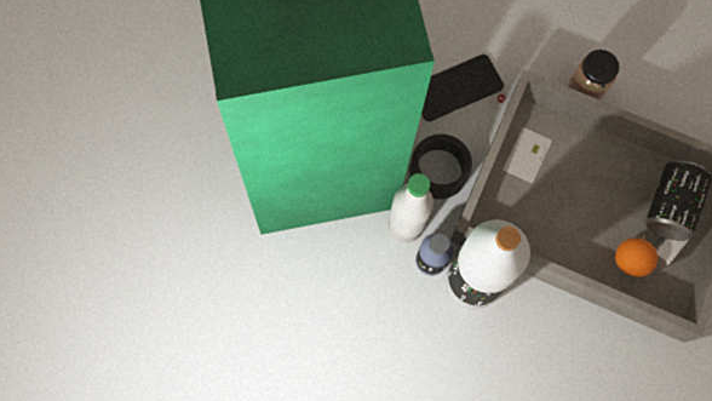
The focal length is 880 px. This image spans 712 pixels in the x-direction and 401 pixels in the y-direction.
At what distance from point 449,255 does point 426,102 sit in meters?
0.30

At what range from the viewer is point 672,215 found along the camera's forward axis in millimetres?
1364

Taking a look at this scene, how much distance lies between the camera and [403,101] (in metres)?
1.00

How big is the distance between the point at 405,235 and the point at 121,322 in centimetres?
47.5

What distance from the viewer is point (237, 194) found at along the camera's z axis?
4.801ft

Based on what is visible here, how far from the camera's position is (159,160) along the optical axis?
4.845 feet

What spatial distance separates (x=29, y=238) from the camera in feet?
4.70

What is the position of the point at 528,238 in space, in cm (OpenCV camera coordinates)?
(28.3, 6.1, 145.2)

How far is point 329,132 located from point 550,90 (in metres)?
0.54

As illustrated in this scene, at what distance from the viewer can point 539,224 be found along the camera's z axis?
145.9 centimetres

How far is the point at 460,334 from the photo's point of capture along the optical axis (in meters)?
1.41

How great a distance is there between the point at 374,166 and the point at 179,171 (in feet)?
1.35

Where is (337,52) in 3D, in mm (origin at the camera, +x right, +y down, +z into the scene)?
(-20, -154, 914)

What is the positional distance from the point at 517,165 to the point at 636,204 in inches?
8.04

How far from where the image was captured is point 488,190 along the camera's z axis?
147.3cm

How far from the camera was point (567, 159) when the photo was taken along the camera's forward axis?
1.49m

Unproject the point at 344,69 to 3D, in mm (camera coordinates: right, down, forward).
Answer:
(-12, -136, 908)
